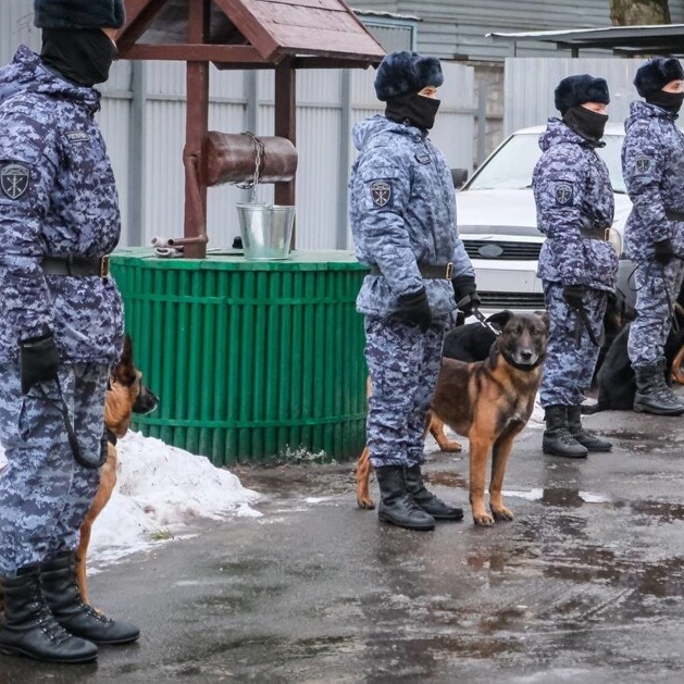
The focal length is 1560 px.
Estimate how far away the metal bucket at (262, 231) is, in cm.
821.9
